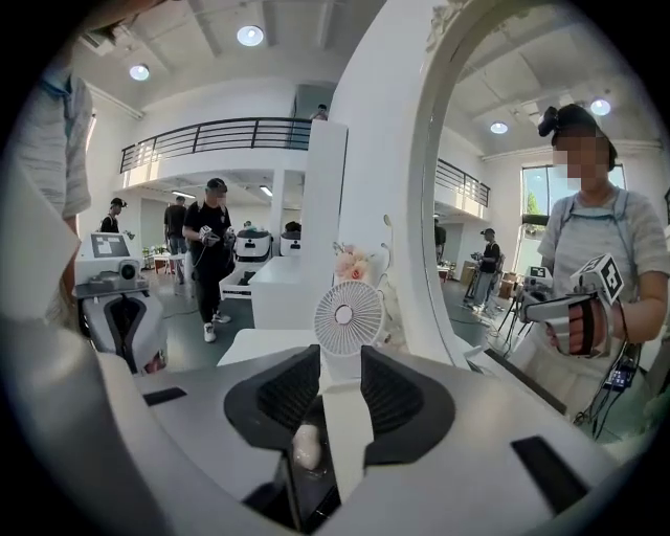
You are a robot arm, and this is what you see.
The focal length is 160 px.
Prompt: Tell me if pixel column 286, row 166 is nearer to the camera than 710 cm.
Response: yes

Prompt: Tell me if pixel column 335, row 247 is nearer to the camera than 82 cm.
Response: yes

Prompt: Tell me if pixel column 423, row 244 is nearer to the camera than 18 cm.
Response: no

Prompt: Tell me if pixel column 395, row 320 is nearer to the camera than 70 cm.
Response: yes

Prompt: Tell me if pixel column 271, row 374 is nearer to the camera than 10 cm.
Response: yes

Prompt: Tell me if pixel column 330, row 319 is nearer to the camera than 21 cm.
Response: no

